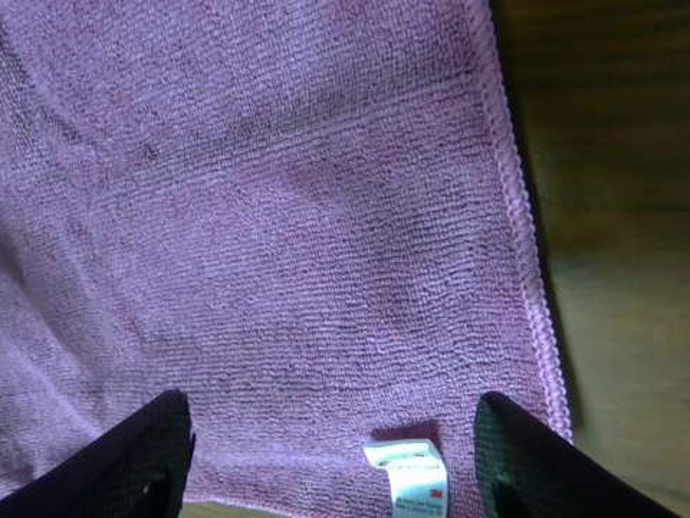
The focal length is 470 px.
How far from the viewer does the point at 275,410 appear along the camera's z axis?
16.5cm

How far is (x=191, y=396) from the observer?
7.01 inches

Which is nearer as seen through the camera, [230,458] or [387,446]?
[387,446]

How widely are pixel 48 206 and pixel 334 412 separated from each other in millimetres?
131

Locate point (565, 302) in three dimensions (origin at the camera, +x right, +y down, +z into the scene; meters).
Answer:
(0.056, 0.011, 0.120)

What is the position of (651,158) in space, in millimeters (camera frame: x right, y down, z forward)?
(67, -22, 103)

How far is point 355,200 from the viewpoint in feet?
0.423

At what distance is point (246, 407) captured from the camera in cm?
16.9

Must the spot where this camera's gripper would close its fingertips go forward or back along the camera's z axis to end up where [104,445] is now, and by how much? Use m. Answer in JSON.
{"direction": "back", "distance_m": 0.028}

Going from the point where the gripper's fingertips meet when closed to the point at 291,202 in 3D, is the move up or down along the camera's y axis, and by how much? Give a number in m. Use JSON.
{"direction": "up", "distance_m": 0.051}

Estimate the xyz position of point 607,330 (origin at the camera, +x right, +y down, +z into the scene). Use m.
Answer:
(0.066, 0.018, 0.119)

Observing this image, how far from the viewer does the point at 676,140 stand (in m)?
0.100

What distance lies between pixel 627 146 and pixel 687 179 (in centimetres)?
1.4

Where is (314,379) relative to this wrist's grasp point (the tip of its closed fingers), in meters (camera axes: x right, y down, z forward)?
(-0.007, 0.005, 0.060)

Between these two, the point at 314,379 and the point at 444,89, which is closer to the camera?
the point at 444,89

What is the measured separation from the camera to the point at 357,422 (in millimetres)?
154

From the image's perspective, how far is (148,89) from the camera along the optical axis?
139 mm

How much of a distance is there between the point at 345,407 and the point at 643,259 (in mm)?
95

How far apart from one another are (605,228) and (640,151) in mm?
18

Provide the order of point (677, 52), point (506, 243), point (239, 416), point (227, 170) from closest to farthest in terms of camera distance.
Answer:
point (677, 52)
point (506, 243)
point (227, 170)
point (239, 416)

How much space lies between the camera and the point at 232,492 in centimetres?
18.4

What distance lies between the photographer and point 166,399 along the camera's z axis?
84 millimetres

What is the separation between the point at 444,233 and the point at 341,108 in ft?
0.139

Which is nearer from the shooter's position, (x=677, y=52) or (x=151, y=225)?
(x=677, y=52)

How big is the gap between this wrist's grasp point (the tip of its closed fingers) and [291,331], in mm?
59

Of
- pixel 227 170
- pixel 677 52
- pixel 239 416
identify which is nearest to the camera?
pixel 677 52
